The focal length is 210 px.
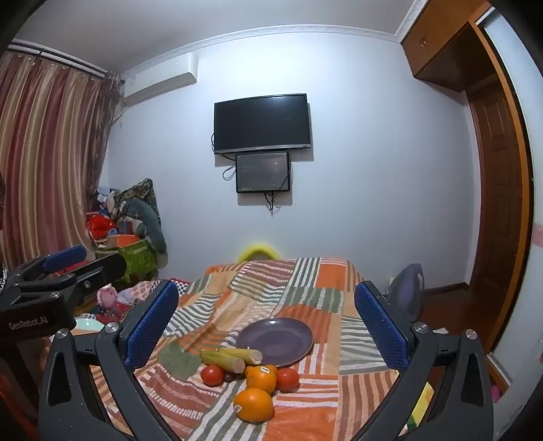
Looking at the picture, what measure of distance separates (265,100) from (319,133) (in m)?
0.47

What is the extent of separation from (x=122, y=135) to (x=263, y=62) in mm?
1572

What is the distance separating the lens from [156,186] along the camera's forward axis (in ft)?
5.54

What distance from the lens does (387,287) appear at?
1513mm

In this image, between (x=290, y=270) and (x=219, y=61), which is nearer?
(x=290, y=270)

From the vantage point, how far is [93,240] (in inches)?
53.32

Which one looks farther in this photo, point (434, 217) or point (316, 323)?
point (434, 217)

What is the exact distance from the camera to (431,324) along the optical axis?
1098mm

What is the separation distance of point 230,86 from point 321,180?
1086 mm

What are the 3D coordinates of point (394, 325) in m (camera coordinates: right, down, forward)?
(0.058, 0.045, 0.074)

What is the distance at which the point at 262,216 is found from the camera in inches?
62.47

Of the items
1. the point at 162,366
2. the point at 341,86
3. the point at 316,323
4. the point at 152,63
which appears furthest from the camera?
the point at 152,63

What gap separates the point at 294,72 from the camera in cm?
136.3

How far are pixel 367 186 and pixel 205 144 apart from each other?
51.34 inches

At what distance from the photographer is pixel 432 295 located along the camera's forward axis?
1.45 m

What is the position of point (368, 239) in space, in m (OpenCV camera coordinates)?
(0.795, 0.110, 1.482)

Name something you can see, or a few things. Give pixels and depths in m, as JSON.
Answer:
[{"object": "green box", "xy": [139, 254], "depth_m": 1.512}, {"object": "purple plate", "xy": [276, 340], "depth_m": 0.484}, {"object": "striped patchwork cloth", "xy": [299, 288], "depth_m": 0.733}, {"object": "small dark fruit", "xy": [228, 377], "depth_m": 0.344}]

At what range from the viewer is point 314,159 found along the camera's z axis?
4.792 feet
